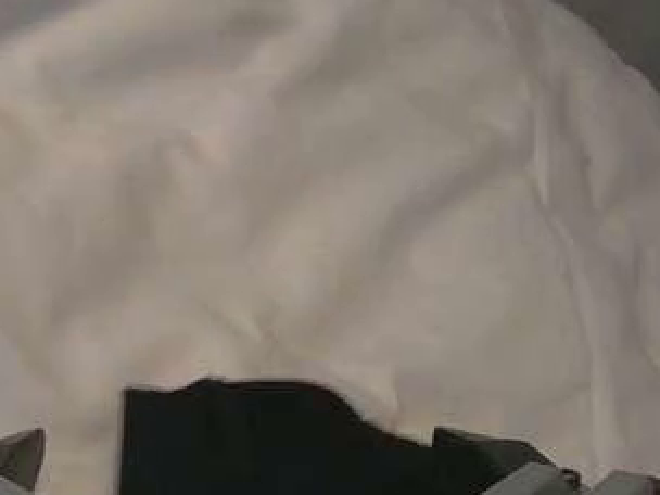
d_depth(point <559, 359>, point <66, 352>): 18.6 centimetres
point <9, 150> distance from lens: 28.7 centimetres
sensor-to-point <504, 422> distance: 35.3 centimetres
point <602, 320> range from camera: 47.5 centimetres
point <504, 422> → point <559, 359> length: 7.4 centimetres
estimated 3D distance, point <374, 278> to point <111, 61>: 15.0 centimetres
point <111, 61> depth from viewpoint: 37.4 centimetres
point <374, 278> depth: 37.4 centimetres
